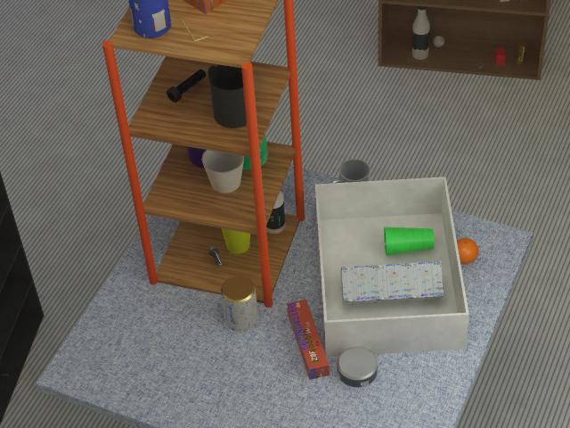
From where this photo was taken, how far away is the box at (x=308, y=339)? 2.68 metres
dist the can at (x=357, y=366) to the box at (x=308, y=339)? 0.13 metres
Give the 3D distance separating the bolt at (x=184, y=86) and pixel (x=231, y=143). 0.18 metres
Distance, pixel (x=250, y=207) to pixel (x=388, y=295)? 0.36 metres
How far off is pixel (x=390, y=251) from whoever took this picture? 2.83 metres
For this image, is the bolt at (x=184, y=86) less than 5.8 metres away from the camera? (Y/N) Y
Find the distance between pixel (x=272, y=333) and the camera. 2.74 metres
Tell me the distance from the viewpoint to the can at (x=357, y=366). 2.63 metres
